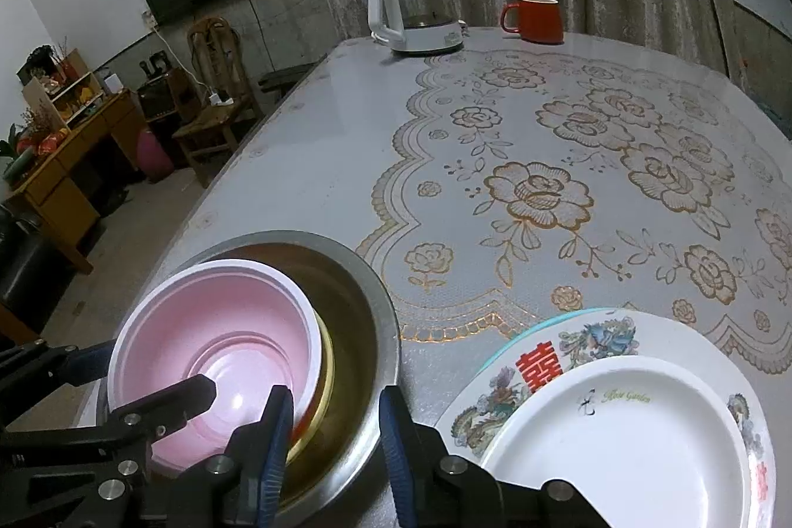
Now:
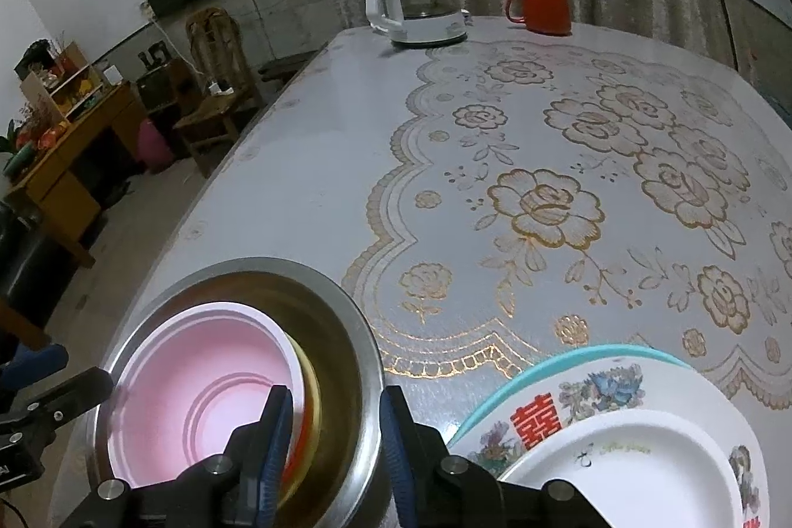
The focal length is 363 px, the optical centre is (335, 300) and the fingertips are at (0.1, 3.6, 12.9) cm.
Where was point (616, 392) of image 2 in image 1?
[612, 343]
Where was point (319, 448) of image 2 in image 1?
[328, 412]
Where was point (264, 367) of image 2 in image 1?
[274, 328]
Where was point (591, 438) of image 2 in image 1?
[592, 382]
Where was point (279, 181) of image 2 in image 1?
[287, 175]
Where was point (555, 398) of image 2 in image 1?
[555, 346]
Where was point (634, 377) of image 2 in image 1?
[628, 329]
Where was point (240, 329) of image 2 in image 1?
[252, 287]
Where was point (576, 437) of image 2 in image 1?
[578, 380]
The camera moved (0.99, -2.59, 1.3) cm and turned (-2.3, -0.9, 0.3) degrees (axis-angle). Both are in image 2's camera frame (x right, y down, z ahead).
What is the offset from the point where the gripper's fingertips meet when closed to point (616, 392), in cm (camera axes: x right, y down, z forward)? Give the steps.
In image 1: (612, 343)
Lens distortion: too large to triangulate
Depth ≈ 11.8 cm
Right of the camera ≈ 12.2 cm
Down from the camera ≈ 4.0 cm
Offset = (right, down, depth) - fingertips = (12.2, 4.0, 11.8) - (0.1, 3.6, 12.9) = (12.1, 0.4, -1.1) cm
Is that point where the fingertips would close? no
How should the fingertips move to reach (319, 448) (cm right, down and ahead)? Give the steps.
In image 1: (328, 412)
Lens distortion: too large to triangulate
Depth ≈ 13.8 cm
Right of the camera ≈ -0.6 cm
Down from the camera ≈ 6.0 cm
Offset = (right, down, depth) - fingertips = (-0.6, 6.0, 13.8) - (0.1, 3.6, 12.9) = (-0.7, 2.4, 0.9) cm
Is that point where the fingertips would close? no
